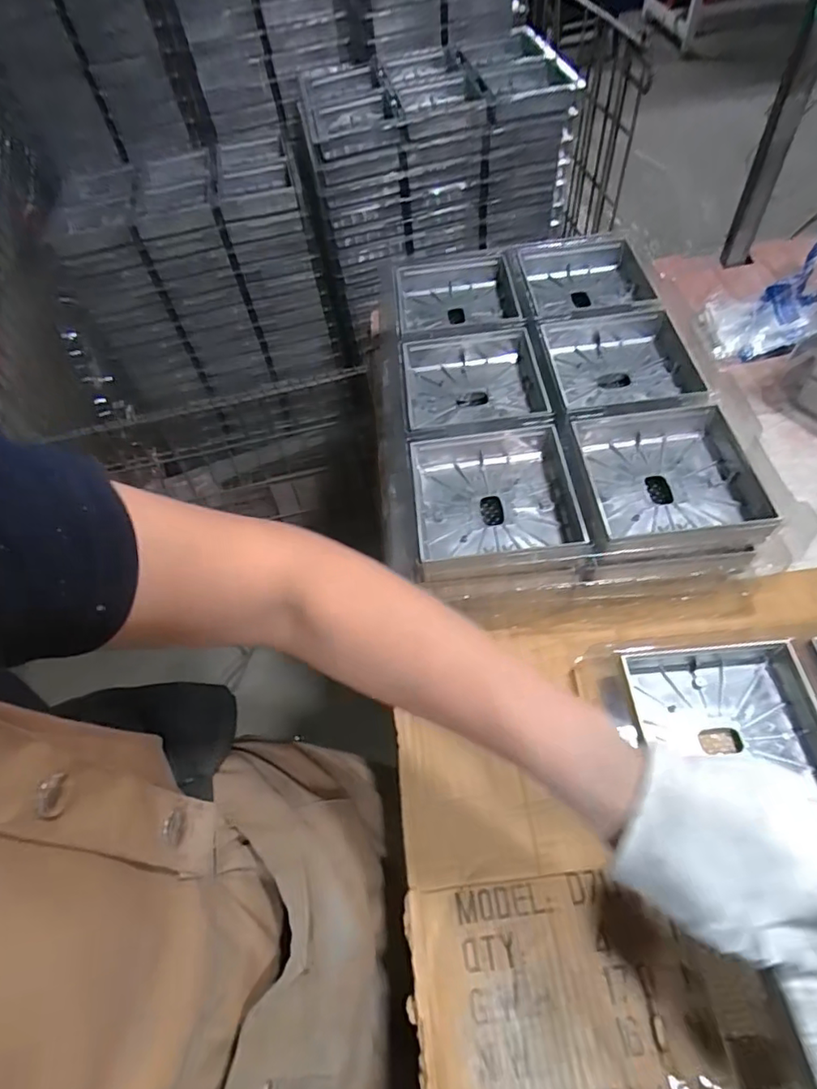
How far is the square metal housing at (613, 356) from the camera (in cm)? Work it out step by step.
Opposite edges: (553, 372), (691, 356)
True size ~ 14.1 cm
Apparent size = sqrt((691 - 553)**2 + (372 - 356)**2) = 139 px
Focal length ~ 560 px
Distance from the camera = focal length * true size / apparent size = 560 * 14.1 / 139 = 56.8 cm
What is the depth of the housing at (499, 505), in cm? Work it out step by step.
Opposite edges: (415, 512), (573, 489)
True size ~ 13.9 cm
Apparent size = sqrt((573 - 415)**2 + (512 - 489)**2) = 160 px
Distance from the camera = focal length * true size / apparent size = 560 * 13.9 / 160 = 48.6 cm
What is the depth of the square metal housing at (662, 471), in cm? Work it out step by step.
Opposite edges: (573, 422), (776, 519)
True size ~ 19.4 cm
Apparent size = sqrt((776 - 573)**2 + (519 - 422)**2) = 225 px
Distance from the camera = focal length * true size / apparent size = 560 * 19.4 / 225 = 48.3 cm
